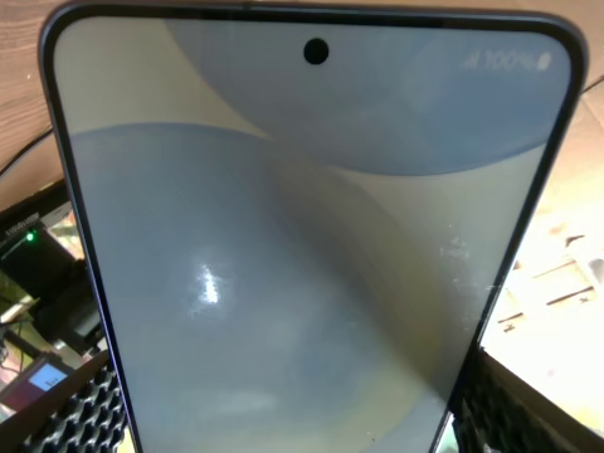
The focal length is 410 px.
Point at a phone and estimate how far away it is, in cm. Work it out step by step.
Location: (310, 145)
Opposite edges: (79, 227), (525, 227)
Size in pixels = 525 - 79 = 446 px
Physical size ≈ 7.6 cm
Depth = focal length × physical size / size in pixels = 410 × 7.6 / 446 = 7.0 cm
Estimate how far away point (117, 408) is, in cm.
8.7
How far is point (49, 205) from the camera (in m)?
0.47
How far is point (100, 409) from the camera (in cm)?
7.9
